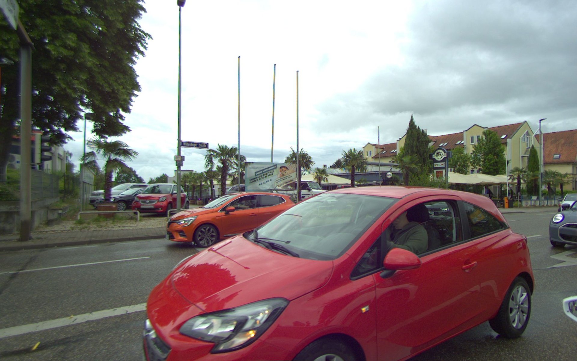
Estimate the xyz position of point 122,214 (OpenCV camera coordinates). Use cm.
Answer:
(-713, 130, 1257)

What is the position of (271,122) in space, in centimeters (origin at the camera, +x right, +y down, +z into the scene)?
(-100, -293, 1508)

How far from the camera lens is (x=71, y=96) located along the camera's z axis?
41.8ft

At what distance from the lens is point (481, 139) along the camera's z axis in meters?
56.1

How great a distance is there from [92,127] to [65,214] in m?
5.93

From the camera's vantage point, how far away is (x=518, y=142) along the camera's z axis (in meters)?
54.7

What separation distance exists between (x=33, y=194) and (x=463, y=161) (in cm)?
5739

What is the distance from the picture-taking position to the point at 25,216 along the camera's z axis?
330 inches

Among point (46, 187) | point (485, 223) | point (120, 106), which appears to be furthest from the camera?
point (120, 106)

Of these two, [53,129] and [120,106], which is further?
[53,129]

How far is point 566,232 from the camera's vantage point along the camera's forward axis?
7426 mm

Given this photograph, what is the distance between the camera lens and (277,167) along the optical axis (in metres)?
15.3

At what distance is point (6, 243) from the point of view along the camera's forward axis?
307 inches

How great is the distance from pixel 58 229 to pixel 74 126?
10361 millimetres

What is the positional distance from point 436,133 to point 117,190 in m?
69.3

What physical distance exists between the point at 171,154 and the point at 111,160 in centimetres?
240

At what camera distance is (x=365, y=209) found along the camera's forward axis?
3901 mm

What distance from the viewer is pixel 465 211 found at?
2.94 m

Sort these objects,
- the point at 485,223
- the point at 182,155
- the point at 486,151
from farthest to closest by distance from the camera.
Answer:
the point at 486,151 → the point at 182,155 → the point at 485,223

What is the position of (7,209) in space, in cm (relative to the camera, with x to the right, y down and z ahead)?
(-898, 83, 940)

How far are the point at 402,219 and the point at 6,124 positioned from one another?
17691 mm

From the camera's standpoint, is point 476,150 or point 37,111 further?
point 476,150

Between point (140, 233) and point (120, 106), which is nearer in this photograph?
point (140, 233)
